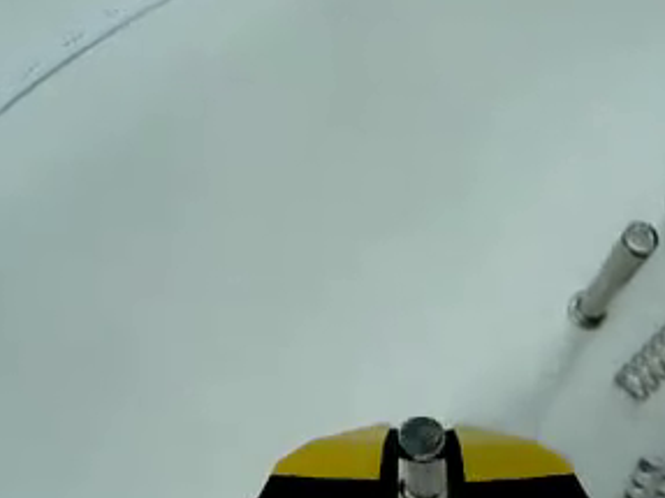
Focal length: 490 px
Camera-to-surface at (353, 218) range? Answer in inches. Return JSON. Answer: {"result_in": 8.4}
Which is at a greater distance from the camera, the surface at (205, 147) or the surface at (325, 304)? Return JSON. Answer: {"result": "surface at (205, 147)"}
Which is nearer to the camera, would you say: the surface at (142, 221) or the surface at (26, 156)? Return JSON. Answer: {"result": "surface at (142, 221)"}
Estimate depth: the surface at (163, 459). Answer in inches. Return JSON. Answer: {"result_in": 6.7}
